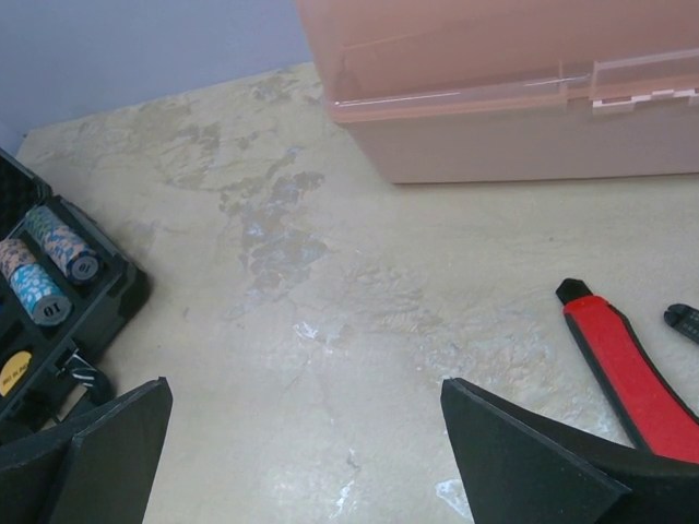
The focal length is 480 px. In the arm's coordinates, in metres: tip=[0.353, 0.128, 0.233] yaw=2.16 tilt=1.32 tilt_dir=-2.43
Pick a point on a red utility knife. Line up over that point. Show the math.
Red utility knife: pixel (666, 431)
Where the gripper would land: (445, 477)
Error right in the picture ≈ 0.130 m
Error up in the picture ≈ 0.011 m
Picture right, in the arm's axes = (cos(yaw), sin(yaw)) = (cos(2.16), sin(2.16)) = (-0.556, 0.831)
Picture up, in the arm's axes = (-sin(yaw), cos(yaw)) = (-0.831, -0.556)
Move = error right × picture right + error up × picture up = 0.130 × (-0.556, 0.831) + 0.011 × (-0.831, -0.556) = (-0.081, 0.102) m
Target = tip + move = (0.353, 0.128) + (-0.081, 0.102) = (0.272, 0.230) m
Length of the move = √((-0.081)² + 0.102²) = 0.130 m
Lined up to begin with (within 0.02 m)? 0.130 ≥ 0.02, so no
